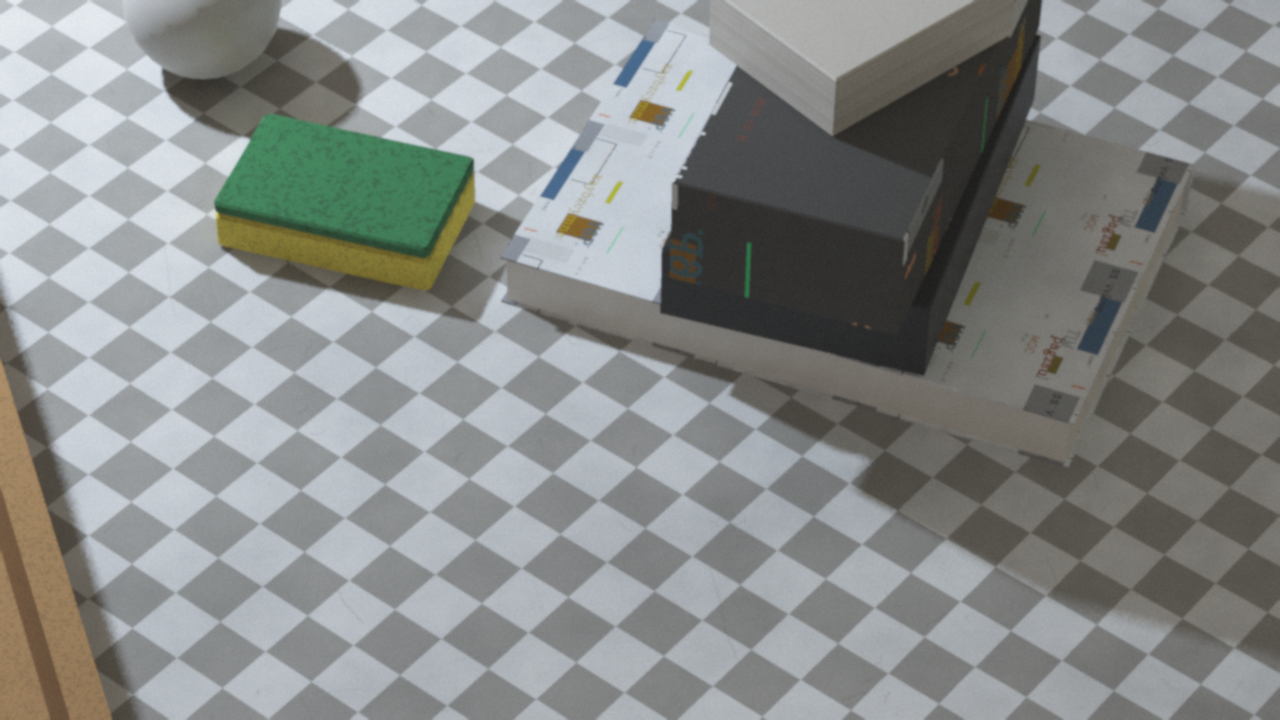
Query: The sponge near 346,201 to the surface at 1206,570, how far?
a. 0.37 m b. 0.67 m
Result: a. 0.37 m
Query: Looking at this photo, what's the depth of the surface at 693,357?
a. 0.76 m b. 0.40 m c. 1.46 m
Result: c. 1.46 m
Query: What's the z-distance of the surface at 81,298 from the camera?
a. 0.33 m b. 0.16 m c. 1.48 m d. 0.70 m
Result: c. 1.48 m
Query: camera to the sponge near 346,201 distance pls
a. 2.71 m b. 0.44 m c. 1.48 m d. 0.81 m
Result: c. 1.48 m
